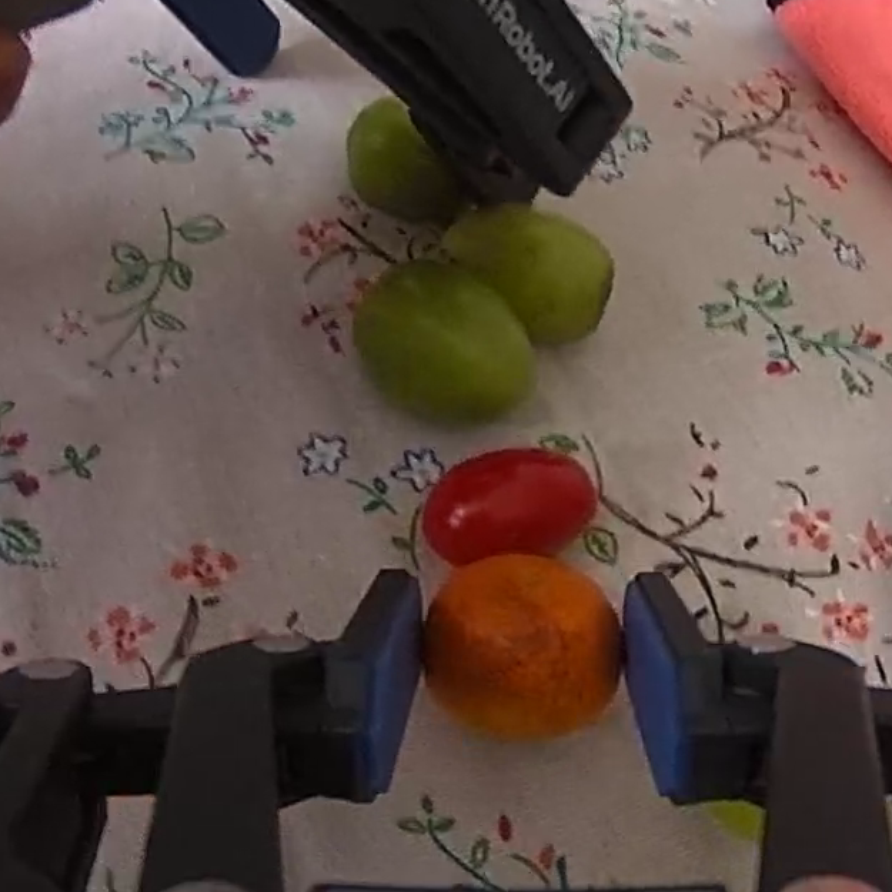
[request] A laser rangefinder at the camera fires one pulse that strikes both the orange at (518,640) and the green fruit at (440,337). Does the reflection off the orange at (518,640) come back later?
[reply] no
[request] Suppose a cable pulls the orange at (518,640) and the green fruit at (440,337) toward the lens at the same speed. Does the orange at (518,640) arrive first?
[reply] yes
